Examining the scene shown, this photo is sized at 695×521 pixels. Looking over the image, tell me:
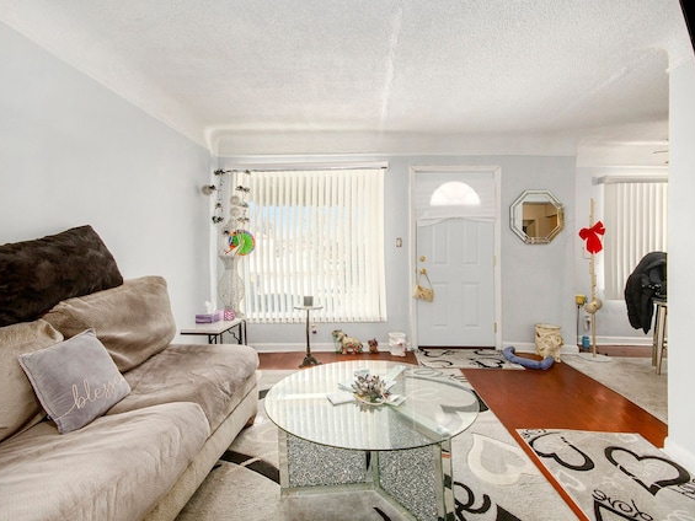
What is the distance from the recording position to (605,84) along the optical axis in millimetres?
2614

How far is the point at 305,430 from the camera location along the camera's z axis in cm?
142

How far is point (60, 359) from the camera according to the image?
1467 millimetres

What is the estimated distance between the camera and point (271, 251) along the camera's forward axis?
4.05 meters

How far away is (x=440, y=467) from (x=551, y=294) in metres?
3.31

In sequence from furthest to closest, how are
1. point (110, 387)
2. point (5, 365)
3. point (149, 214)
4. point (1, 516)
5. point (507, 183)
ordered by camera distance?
point (507, 183), point (149, 214), point (110, 387), point (5, 365), point (1, 516)

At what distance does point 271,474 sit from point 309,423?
581mm

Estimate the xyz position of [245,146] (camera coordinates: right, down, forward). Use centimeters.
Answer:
(-116, -131, 399)

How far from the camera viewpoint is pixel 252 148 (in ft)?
13.1

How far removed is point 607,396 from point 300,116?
3.63 metres

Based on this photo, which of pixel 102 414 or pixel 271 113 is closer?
pixel 102 414

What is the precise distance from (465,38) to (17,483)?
2815 mm

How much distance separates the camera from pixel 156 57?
7.73ft

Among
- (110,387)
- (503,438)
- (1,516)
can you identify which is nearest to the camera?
(1,516)

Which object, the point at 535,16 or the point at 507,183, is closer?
the point at 535,16

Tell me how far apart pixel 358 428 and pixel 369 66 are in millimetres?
2305

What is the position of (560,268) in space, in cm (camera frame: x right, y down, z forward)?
(248, 9, 387)

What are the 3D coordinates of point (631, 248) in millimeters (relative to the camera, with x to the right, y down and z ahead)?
(3537, -146, 4092)

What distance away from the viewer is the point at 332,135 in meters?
3.86

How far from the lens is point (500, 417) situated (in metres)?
2.35

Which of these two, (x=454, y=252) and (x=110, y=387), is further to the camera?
(x=454, y=252)

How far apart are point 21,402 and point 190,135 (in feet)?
9.17

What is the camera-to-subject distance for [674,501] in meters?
1.52
